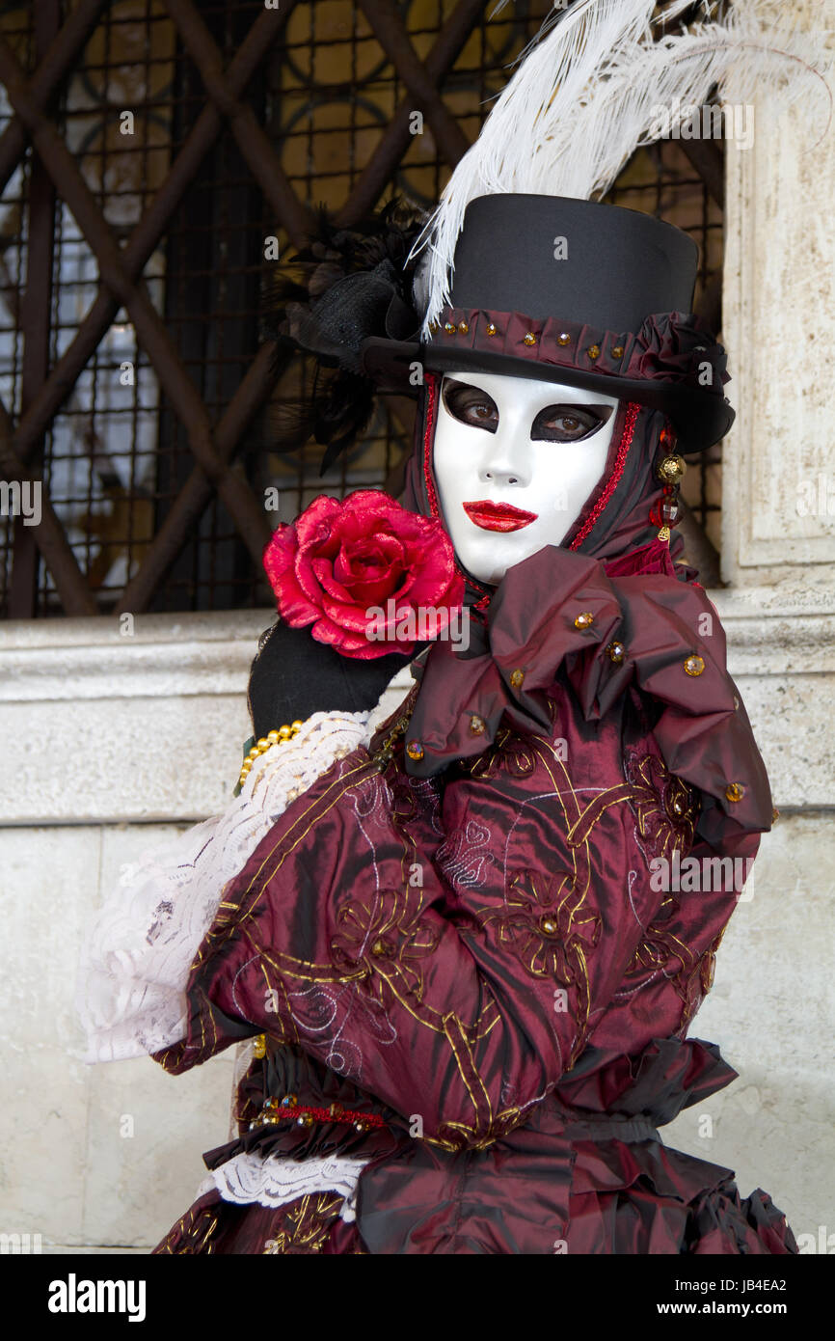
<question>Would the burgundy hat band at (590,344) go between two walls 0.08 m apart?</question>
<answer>yes</answer>
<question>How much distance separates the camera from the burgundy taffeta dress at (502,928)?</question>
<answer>1.60 m</answer>
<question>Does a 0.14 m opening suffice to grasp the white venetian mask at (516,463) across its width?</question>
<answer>no</answer>
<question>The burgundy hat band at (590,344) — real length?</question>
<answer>0.25 m</answer>
